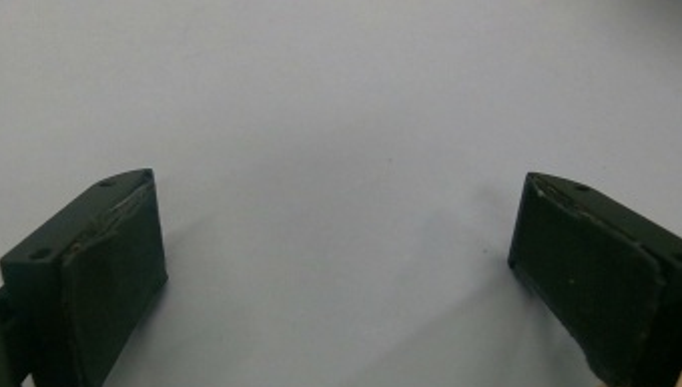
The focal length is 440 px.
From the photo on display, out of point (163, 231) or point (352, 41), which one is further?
point (352, 41)

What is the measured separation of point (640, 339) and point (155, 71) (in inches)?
5.51

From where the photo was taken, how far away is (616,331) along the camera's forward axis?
70 mm

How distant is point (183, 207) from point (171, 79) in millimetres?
50

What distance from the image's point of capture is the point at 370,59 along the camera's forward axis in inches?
5.86

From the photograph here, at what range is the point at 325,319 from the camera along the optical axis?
0.096 metres

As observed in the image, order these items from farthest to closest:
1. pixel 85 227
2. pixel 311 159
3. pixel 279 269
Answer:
1. pixel 311 159
2. pixel 279 269
3. pixel 85 227

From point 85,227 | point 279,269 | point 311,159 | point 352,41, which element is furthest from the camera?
point 352,41

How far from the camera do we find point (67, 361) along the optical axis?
0.059 meters

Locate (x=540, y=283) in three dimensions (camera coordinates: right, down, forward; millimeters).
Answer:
(39, 18, 88)

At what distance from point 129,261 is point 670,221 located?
131 mm

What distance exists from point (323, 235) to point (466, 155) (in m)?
0.049

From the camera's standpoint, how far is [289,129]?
127 mm

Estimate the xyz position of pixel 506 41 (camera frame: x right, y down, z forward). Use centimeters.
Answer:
(5.8, -5.4, 16.0)

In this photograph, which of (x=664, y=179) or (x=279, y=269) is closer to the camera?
(x=279, y=269)

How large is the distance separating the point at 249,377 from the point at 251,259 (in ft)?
0.089

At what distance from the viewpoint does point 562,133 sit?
135 millimetres

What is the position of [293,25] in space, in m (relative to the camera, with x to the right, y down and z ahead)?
(-0.017, -0.060, 0.156)

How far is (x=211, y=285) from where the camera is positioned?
0.321ft

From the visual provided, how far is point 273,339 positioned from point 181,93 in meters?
0.082

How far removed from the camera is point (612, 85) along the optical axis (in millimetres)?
150

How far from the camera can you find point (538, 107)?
141 millimetres

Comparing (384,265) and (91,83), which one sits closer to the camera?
(384,265)
